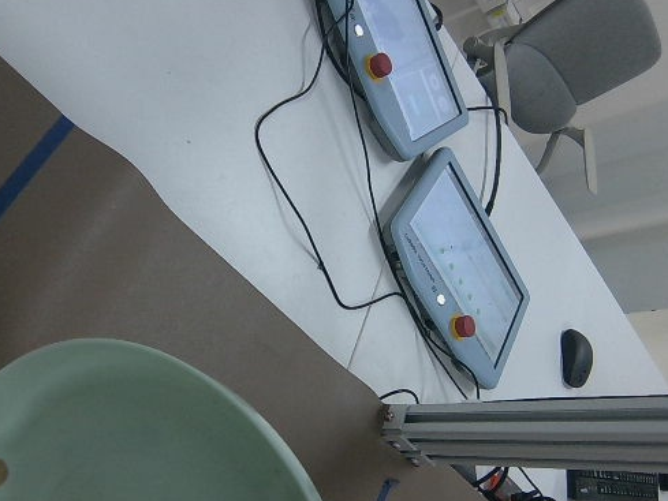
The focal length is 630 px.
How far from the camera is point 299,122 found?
0.74 metres

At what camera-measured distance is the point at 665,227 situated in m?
2.39

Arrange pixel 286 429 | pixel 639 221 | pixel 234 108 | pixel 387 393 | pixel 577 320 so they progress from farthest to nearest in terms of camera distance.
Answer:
pixel 639 221 → pixel 577 320 → pixel 387 393 → pixel 234 108 → pixel 286 429

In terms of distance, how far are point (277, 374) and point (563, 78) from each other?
1.51 meters

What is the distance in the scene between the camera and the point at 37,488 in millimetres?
235

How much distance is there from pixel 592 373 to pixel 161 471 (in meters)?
1.17

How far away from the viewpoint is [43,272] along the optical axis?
0.38 meters

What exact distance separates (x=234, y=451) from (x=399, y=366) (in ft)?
1.97

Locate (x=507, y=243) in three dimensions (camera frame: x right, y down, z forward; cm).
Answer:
(28.9, -1.1, 106.9)

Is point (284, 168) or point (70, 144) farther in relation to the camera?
point (284, 168)

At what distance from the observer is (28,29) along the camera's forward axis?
0.51 m

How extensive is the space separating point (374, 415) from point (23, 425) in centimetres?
39.1

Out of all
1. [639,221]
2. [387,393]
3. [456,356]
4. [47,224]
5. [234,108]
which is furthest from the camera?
[639,221]

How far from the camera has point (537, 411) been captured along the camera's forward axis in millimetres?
486

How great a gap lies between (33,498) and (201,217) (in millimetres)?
389

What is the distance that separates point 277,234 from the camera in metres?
0.68

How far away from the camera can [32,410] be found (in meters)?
0.23

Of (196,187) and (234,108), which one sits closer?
(196,187)

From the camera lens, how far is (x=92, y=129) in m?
0.54

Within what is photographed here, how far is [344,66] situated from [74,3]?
35.8 centimetres

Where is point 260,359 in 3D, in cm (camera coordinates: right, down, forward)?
(-5.8, 8.6, 49.3)

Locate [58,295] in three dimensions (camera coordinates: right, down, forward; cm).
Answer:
(-16.9, 2.8, 38.3)

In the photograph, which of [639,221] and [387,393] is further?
[639,221]
